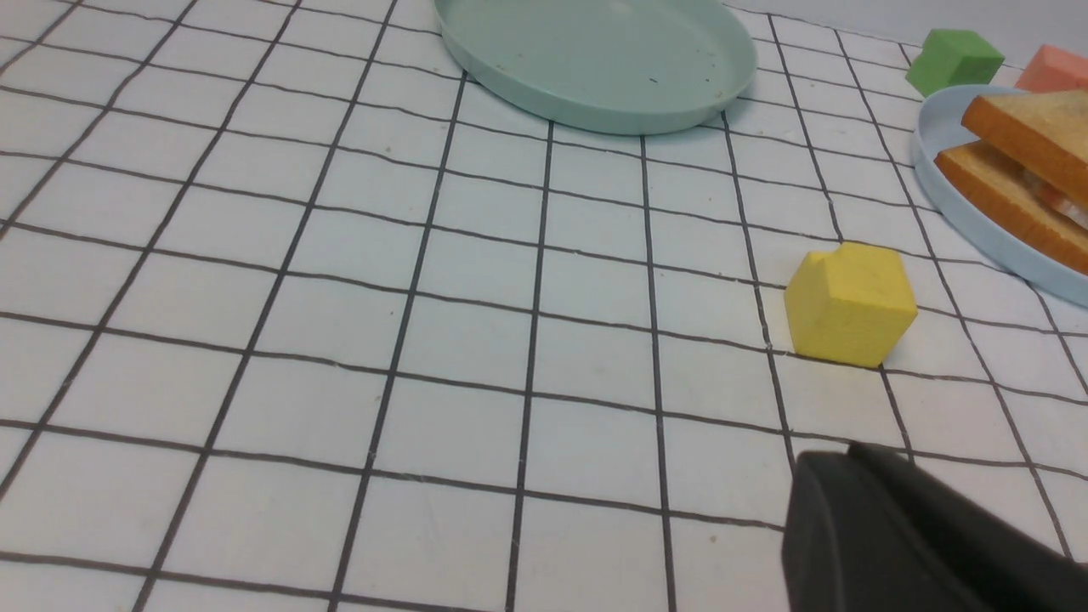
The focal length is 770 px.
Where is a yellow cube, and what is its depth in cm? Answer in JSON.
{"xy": [850, 303], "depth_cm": 28.2}
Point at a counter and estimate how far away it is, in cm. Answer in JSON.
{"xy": [340, 340], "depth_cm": 26.3}
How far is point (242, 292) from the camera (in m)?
0.27
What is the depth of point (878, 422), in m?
0.28
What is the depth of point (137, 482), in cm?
21.4
